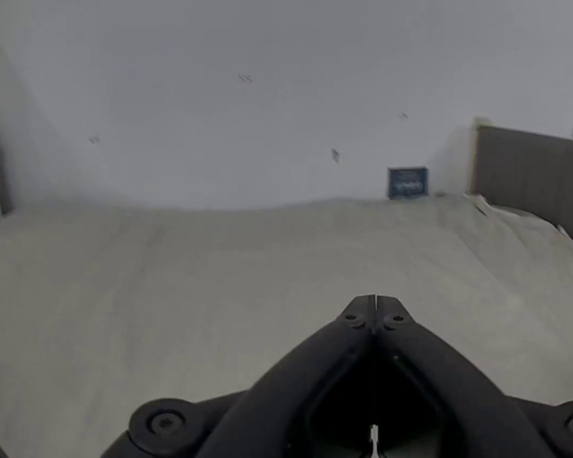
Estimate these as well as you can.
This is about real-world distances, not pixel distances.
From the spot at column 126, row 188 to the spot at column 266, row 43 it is 79.2 centimeters.
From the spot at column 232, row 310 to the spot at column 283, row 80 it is 82.6 centimeters.
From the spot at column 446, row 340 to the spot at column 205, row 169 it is 99.4 centimeters.
